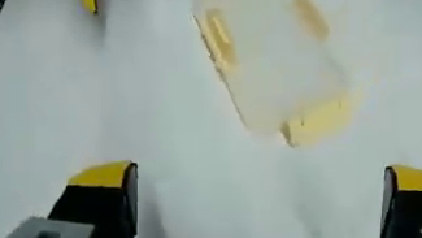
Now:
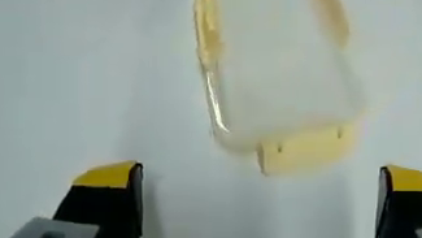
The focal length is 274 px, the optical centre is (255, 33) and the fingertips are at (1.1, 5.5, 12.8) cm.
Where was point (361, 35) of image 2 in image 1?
[339, 32]
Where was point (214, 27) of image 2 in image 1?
[229, 41]
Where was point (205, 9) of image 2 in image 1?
[216, 28]
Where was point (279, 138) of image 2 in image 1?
[299, 115]
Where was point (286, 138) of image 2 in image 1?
[302, 113]
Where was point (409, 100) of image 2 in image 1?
[386, 73]
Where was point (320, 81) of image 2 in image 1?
[314, 70]
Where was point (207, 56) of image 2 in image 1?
[226, 63]
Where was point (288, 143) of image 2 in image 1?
[305, 117]
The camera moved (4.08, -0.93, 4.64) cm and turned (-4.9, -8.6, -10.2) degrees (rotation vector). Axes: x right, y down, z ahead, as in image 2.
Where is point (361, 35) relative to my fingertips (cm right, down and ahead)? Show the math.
In image 1: (339, 32)
Lens distortion: too large to triangulate
Depth by eye ≈ 23.6 cm
Right of the camera ≈ 9.7 cm
Down from the camera ≈ 0.2 cm
Offset = (right, down, depth) − fingertips = (9.7, 0.2, 23.6) − (1.1, 5.5, 12.8) = (8.6, -5.3, 10.8) cm
Would the fingertips close on that exact spot? no
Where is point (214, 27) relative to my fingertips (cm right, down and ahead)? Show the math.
In image 1: (229, 41)
Lens distortion: small
With the camera's turn undone = (229, 41) rotated by (4.9, 8.6, 10.2) degrees = (271, 17)
Parallax in x = 271 − 214 = 57 px
Pixels from centre = 271 − 255 = 16 px
Depth = (focal length × move right − pixels from centre × move ahead) / parallax = (274 × 4.08 − 16 × 4.64) / 57 = (1117.92 − 74.24) / 57 = 1043.68 / 57 = 18.3 cm
Right of the camera = (x − centre x) × depth / focal length = (214 − 255) × 18.3 / 274 = -2.7 cm
Down from the camera = (y − centre y) × depth / focal length = (27 − 33) × 18.3 / 274 = -0.4 cm
Offset = (right, down, depth) − fingertips = (-2.7, -0.4, 18.3) − (1.1, 5.5, 12.8) = (-3.8, -5.9, 5.5) cm
Would the fingertips close on that exact spot? no
